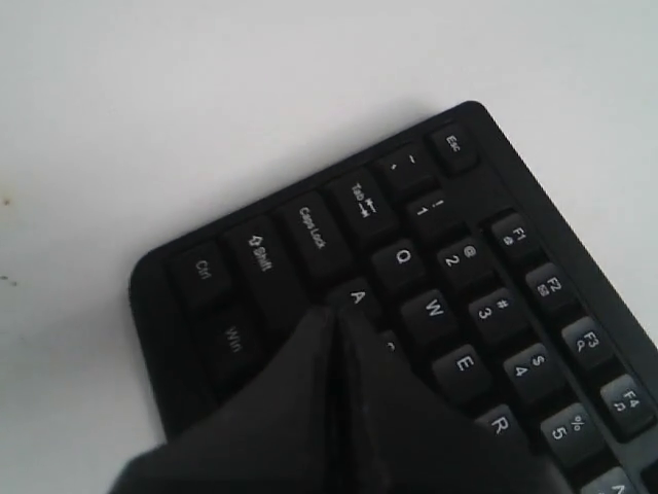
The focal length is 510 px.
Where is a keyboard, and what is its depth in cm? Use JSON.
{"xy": [430, 231], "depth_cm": 16.6}
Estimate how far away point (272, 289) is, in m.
0.16
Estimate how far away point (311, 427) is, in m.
0.07
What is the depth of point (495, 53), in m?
0.22
